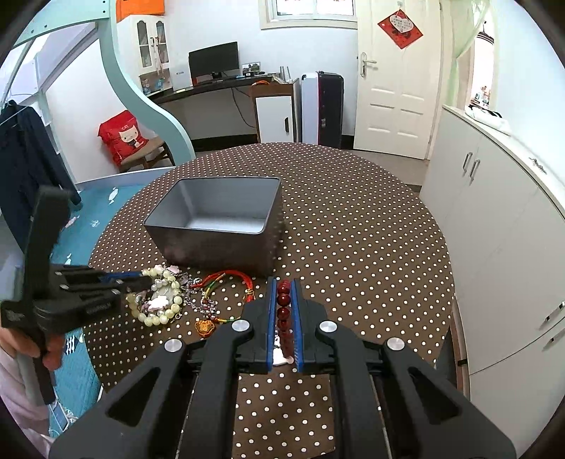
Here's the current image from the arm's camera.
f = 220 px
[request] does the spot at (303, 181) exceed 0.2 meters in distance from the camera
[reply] yes
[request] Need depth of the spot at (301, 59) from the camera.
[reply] ~1.548 meters
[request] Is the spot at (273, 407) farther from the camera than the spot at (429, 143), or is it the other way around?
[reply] the spot at (429, 143)
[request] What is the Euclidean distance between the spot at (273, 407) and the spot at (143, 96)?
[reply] ~1.022 meters
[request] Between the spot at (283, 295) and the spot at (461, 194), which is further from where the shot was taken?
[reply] the spot at (461, 194)
